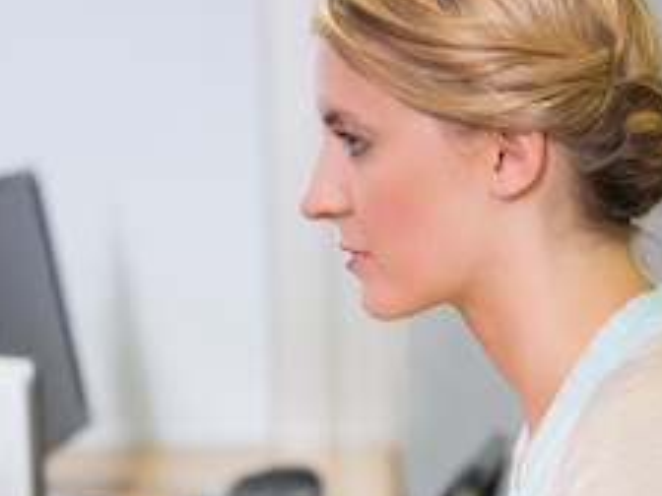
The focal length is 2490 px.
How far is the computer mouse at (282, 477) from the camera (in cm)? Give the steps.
Opposite edges: (232, 485), (322, 485)
True span ~ 12.0 cm
Span in the image = 322 - 232 = 90 px
Distance from the camera = focal length * true span / span in the image = 2490 * 12.0 / 90 = 332.0 cm
